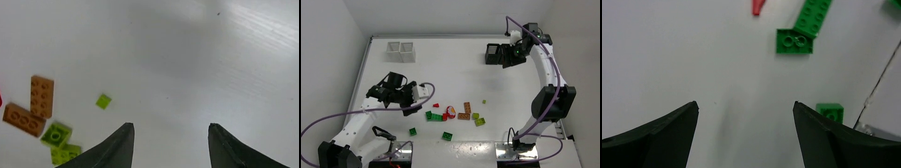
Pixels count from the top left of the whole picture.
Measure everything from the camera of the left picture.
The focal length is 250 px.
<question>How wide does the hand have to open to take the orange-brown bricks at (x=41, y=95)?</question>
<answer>Approx. 3.4 centimetres</answer>
